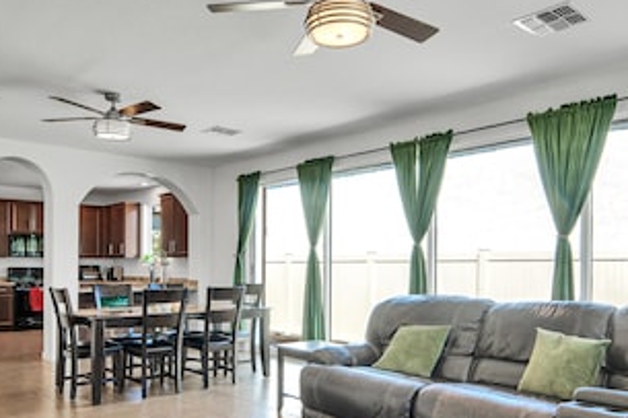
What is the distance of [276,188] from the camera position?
8303 mm

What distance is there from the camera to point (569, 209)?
15.5ft

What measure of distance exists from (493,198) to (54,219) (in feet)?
17.5

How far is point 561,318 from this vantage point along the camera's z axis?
12.6 ft

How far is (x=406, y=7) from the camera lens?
3.63 m

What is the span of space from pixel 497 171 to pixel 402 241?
4.36 feet

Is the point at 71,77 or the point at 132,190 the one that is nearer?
the point at 71,77

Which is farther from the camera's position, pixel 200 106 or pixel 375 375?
pixel 200 106

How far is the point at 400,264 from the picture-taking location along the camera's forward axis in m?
6.49

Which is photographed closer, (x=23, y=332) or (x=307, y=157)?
(x=307, y=157)

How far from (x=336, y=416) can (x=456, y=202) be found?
2.73 meters

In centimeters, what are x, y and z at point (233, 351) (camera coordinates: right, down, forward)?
(-84, 150, 600)

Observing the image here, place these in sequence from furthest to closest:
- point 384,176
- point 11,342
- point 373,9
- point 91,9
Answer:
point 11,342
point 384,176
point 91,9
point 373,9

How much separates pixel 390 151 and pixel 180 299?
2.71 meters

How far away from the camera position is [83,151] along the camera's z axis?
779 centimetres

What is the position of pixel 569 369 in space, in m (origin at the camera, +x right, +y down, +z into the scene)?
(1.55, 0.99, 3.47)

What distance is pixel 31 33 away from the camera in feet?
13.2

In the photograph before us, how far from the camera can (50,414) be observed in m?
4.71

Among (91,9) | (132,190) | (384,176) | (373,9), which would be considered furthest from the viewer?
(132,190)

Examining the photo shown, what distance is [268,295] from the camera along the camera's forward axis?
829cm

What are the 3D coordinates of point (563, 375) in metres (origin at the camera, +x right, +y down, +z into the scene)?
(1.51, 1.02, 3.47)

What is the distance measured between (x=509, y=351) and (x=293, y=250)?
436 cm

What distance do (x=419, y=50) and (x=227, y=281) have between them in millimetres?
5237
